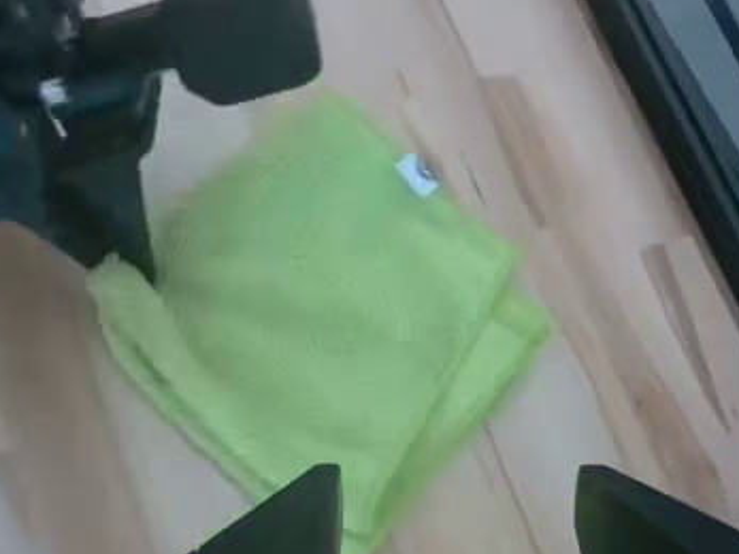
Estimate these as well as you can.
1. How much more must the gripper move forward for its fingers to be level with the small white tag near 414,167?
About 10.2 in along the axis.
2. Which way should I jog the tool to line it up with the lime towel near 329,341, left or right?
I'm going with left.
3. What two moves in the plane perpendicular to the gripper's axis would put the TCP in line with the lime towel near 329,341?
The alignment correction needed for the lime towel near 329,341 in gripper coordinates is 1.5 in to the left and 1.5 in down.
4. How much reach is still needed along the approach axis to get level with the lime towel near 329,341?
7.5 in from the fingertips.
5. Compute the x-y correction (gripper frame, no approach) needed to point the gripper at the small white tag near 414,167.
Move the gripper 0.1 in to the left and 1.2 in up.
